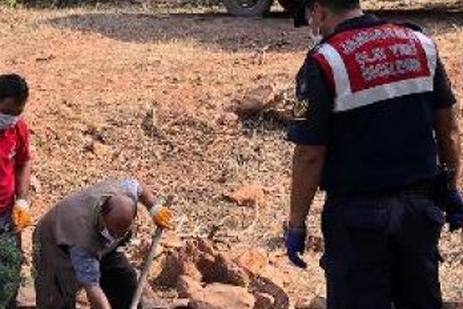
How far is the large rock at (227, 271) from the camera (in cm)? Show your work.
Endpoints: (206, 271), (249, 278)
Actual size ≈ 27.2 cm
Size in the image = sqrt((249 - 206)^2 + (278 - 271)^2) = 44 px
Focal length ≈ 1170 px
Distance = focal length * actual size / size in the image = 1170 * 27.2 / 44 = 723.3 cm
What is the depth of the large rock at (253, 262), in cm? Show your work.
Endpoints: (237, 261), (269, 261)
Actual size ≈ 21.1 cm
Size in the image = 269 - 237 = 32 px
Distance = focal length * actual size / size in the image = 1170 * 21.1 / 32 = 771.5 cm
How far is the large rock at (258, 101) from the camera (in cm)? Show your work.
Endpoints: (235, 114), (275, 89)
Actual size ≈ 40.7 cm
Size in the image = sqrt((275 - 235)^2 + (114 - 89)^2) = 47 px
Distance = focal length * actual size / size in the image = 1170 * 40.7 / 47 = 1013.2 cm
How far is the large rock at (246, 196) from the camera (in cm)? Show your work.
Endpoints: (225, 194), (263, 196)
Actual size ≈ 29.4 cm
Size in the image = sqrt((263 - 225)^2 + (196 - 194)^2) = 38 px
Distance = focal length * actual size / size in the image = 1170 * 29.4 / 38 = 905.2 cm
